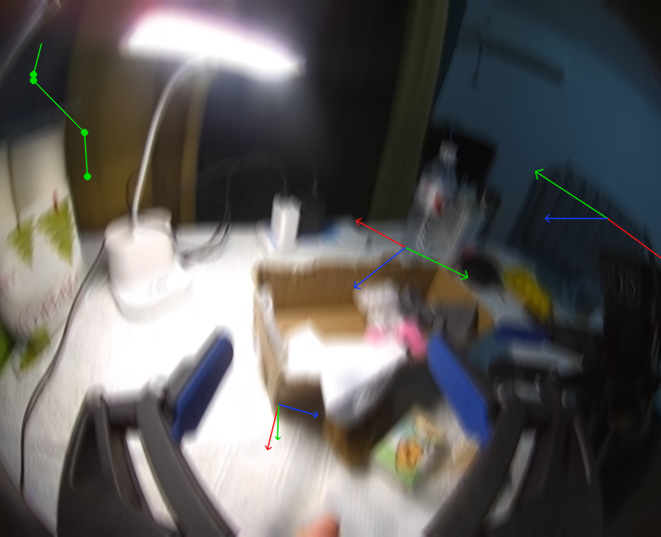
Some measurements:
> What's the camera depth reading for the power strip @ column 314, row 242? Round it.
Estimated at 40 centimetres.
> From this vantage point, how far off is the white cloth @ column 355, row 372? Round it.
That's 16 centimetres.
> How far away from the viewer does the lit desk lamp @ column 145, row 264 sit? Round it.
24 centimetres from the camera.
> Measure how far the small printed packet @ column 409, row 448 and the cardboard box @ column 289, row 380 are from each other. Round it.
Around 12 centimetres, point to point.
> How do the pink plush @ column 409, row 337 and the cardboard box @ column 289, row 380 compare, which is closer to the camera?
The cardboard box sits closer.
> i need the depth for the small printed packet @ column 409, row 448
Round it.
16 centimetres, roughly.
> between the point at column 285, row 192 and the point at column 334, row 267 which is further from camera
The point at column 285, row 192 is further.
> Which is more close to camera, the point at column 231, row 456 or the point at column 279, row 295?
The point at column 231, row 456 sits closer.
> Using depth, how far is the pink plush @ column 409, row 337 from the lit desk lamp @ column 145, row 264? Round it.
Straight line: 31 centimetres.
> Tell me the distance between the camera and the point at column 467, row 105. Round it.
Somewhere near 158 centimetres.
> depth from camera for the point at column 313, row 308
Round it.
Looks like 30 centimetres.
